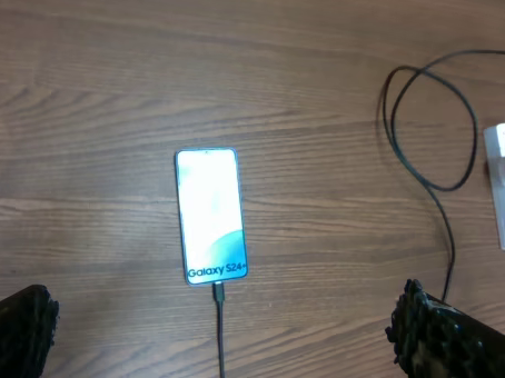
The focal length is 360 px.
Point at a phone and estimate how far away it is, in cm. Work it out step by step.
Pixel: (205, 166)
Edges: (205, 149), (217, 280)
Size in pixels = sqrt((217 - 205)^2 + (280 - 149)^2) = 132 px
Real size: about 15.7 cm
Distance = focal length * real size / size in pixels = 360 * 15.7 / 132 = 42.8 cm
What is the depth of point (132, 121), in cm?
42.6
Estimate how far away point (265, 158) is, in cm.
47.3
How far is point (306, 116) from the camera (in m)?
0.502
